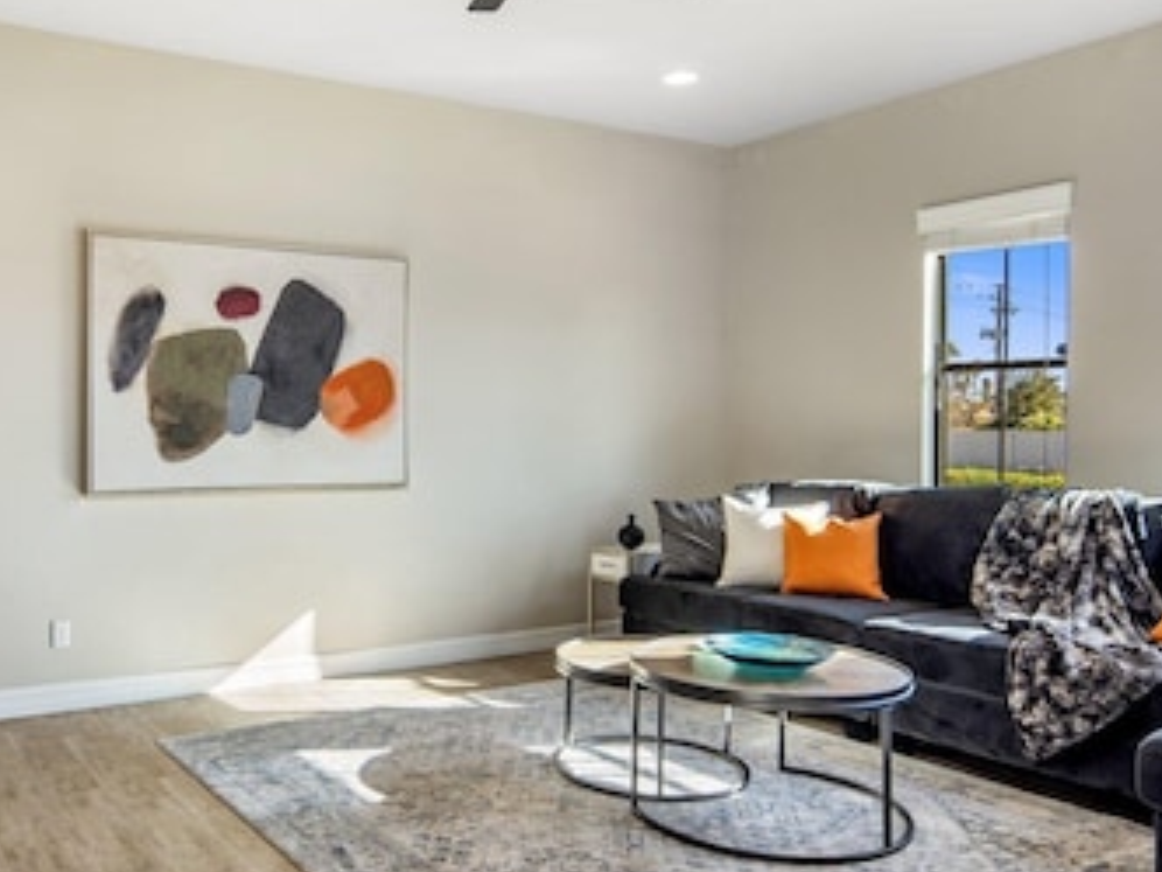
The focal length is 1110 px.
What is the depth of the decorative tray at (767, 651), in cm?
335.5
